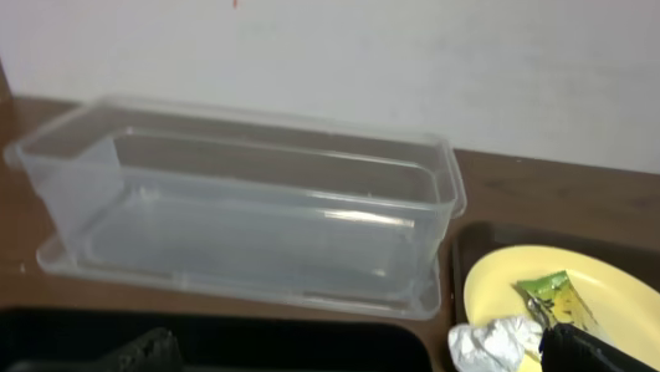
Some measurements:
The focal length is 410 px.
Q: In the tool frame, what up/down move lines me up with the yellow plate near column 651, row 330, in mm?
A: Shift 160 mm down.
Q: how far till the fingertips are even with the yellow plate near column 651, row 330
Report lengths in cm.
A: That'd be 17.4 cm.
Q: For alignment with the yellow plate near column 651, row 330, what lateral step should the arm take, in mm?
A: Around 237 mm to the right.
